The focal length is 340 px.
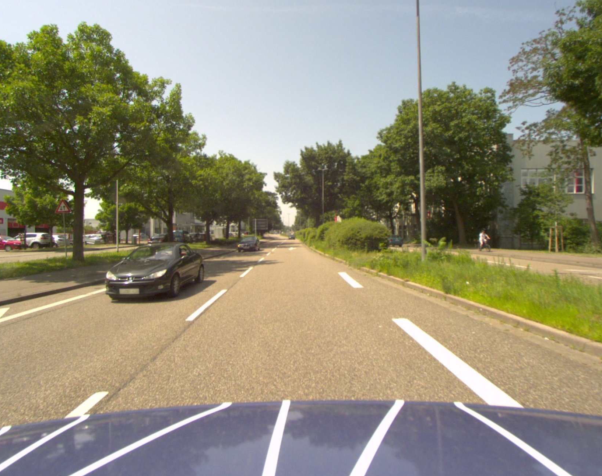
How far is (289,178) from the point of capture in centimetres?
4934

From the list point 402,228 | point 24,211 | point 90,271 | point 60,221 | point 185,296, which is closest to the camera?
point 185,296

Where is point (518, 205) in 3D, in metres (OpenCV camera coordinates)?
(25.86, -3.90, 41.22)

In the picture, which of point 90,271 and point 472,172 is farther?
point 472,172

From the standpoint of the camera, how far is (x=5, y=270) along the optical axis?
12354mm

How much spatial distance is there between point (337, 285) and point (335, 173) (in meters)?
38.9

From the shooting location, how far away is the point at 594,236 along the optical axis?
27.6m

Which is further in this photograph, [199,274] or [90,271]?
[90,271]

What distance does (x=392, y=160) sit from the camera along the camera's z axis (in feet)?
118

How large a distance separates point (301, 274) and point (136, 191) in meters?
14.5

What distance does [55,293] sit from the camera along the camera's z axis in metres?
9.54

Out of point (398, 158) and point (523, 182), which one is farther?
point (523, 182)

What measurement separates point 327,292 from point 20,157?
13655 millimetres

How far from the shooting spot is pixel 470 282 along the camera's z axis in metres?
8.35

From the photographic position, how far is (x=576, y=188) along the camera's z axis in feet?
136

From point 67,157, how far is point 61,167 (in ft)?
1.68

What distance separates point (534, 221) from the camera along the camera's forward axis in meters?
32.5

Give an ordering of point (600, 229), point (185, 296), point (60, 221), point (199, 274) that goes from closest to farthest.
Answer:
point (185, 296), point (199, 274), point (60, 221), point (600, 229)

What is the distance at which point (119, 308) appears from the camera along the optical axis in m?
7.83

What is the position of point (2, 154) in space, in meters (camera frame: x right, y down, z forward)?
(-11.79, -3.27, 12.64)

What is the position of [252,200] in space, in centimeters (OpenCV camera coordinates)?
(-620, -472, 4206)

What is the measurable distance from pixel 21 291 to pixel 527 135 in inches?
1383

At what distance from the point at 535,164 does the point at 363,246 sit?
114 feet
